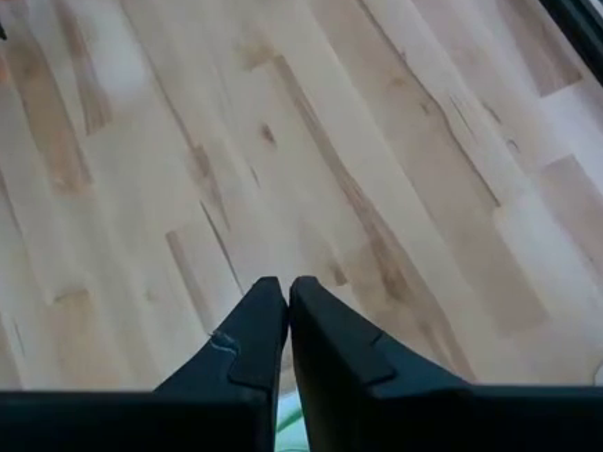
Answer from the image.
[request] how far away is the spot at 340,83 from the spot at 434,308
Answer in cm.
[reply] 21.9cm.
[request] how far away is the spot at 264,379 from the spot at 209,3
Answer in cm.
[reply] 47.0cm.
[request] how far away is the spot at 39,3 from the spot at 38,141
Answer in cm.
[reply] 16.2cm.
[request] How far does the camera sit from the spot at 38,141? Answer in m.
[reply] 0.428m.
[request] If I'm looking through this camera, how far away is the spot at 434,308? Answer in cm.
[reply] 38.9cm.
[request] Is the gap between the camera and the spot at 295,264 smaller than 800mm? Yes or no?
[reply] Yes.
